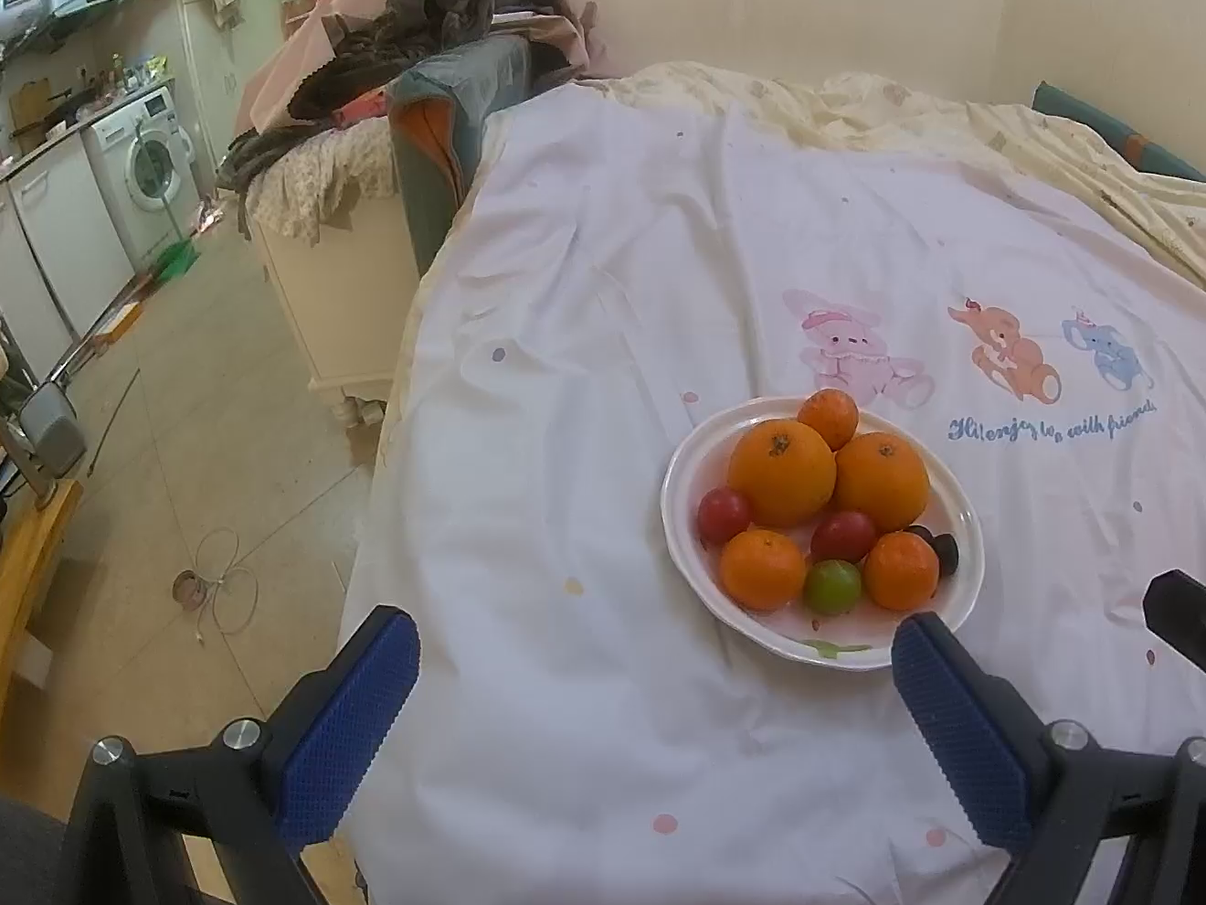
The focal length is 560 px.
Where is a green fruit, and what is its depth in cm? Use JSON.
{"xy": [830, 590], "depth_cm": 28.4}
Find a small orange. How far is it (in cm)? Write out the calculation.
Position in the image: (765, 569)
Opposite edges: (734, 537), (789, 600)
Size in pixels = sqrt((789 - 734)^2 + (600 - 537)^2) = 84 px
True size: about 4.4 cm
Depth = focal length * true size / size in pixels = 560 * 4.4 / 84 = 29.3 cm
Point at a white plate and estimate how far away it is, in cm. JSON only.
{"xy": [856, 640], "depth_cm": 27.8}
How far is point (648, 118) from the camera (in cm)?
74.7
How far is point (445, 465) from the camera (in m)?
0.327
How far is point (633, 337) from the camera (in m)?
0.422
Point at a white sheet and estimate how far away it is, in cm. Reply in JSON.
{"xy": [607, 796], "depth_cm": 21.2}
